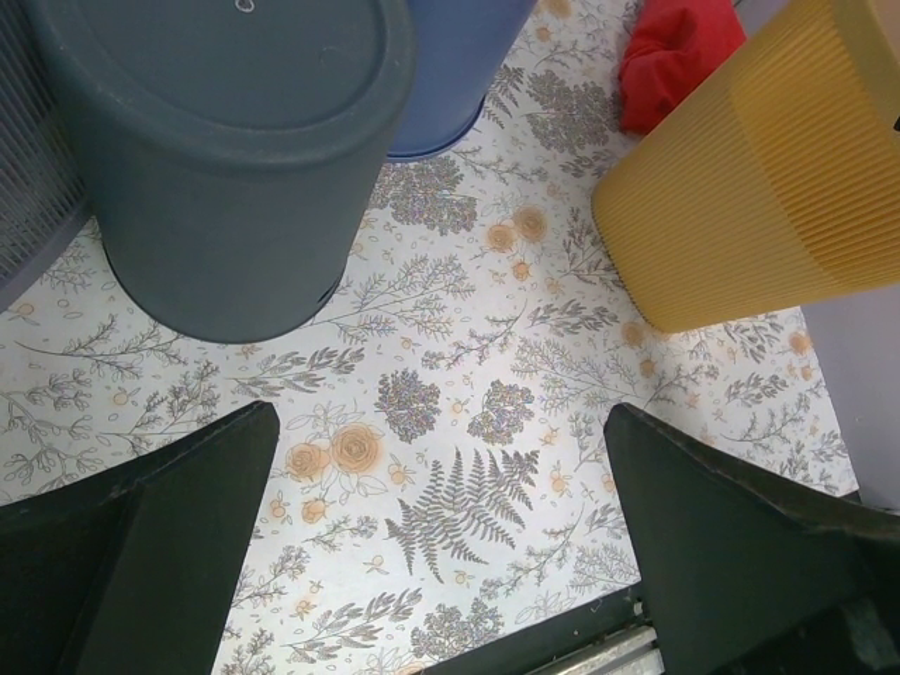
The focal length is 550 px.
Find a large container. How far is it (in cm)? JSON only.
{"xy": [757, 203], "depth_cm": 40.7}
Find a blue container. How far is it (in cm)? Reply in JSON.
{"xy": [467, 35], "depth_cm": 39.9}
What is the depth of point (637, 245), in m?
0.53
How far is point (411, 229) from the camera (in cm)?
51.4
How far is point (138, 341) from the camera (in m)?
0.41
